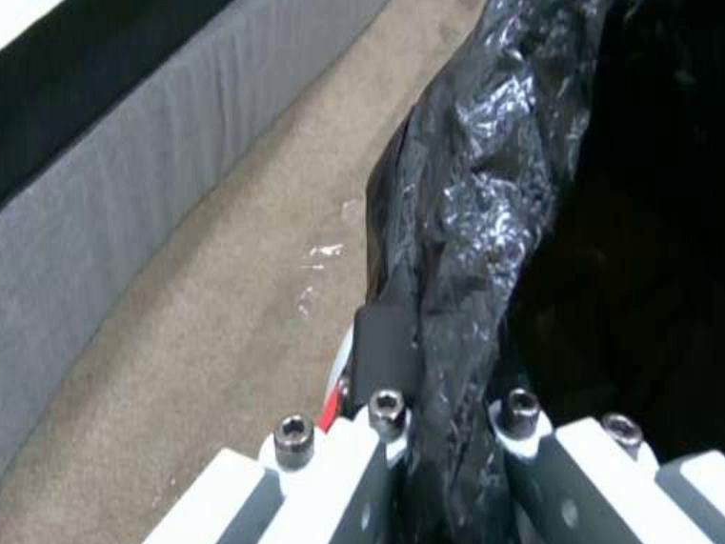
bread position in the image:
not in frame
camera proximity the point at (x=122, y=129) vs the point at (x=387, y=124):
point at (x=122, y=129)
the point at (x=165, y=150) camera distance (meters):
0.534
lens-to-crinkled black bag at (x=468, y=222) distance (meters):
0.107
